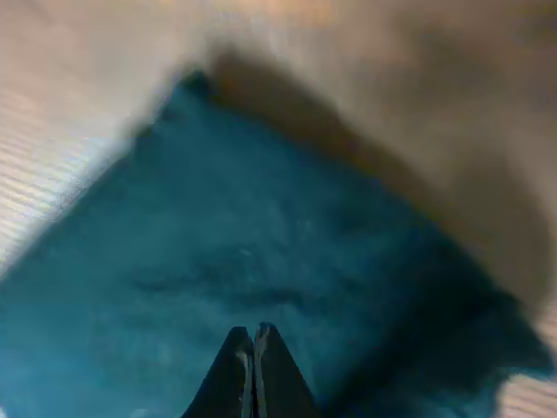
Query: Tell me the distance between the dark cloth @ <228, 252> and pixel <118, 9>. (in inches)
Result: Around 3.9 in
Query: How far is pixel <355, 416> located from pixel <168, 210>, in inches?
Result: Around 4.4 in
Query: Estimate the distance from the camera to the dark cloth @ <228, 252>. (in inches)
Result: Around 6.4 in
